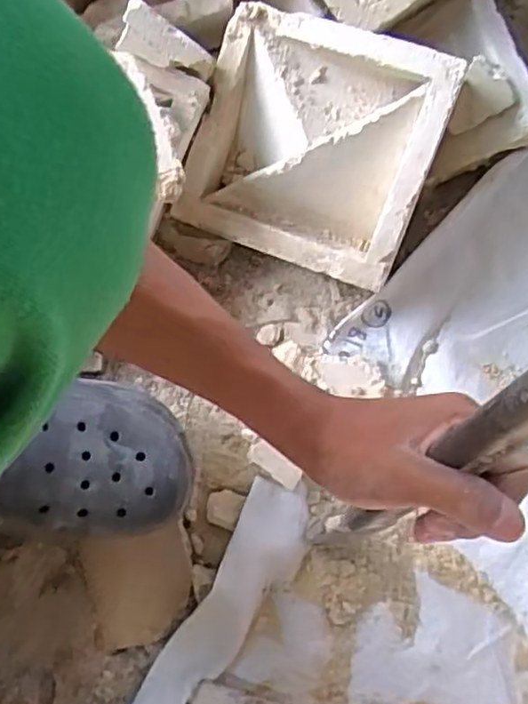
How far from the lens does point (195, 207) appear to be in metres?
0.586

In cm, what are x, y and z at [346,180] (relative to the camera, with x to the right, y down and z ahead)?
(7.1, -14.9, 58.1)

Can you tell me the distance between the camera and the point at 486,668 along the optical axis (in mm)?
598

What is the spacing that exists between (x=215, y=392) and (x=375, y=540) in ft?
1.004

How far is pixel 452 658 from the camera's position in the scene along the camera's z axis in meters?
0.597

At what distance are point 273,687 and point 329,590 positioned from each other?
8.9 centimetres

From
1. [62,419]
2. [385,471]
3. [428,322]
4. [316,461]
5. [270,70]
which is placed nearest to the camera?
[385,471]

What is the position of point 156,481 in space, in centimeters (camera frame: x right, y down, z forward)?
(-7.9, 9.3, 50.1)

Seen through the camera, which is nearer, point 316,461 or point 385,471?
point 385,471

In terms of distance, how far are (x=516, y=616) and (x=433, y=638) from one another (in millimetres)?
76

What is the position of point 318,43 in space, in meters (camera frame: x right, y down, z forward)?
(0.046, -0.256, 0.542)

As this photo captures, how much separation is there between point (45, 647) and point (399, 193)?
0.479m

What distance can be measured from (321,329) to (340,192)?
126mm

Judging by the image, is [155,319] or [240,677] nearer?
[155,319]

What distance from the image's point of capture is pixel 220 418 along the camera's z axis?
60.8 centimetres

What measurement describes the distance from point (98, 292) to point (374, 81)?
0.461 metres

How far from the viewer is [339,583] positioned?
600mm

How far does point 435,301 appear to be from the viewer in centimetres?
64.9

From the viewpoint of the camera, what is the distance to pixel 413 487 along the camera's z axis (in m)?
0.312

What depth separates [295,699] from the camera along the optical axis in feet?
1.939

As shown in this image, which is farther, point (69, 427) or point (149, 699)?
point (149, 699)

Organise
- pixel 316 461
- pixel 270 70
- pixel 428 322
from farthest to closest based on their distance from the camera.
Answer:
pixel 428 322 > pixel 270 70 > pixel 316 461

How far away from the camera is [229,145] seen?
0.600m
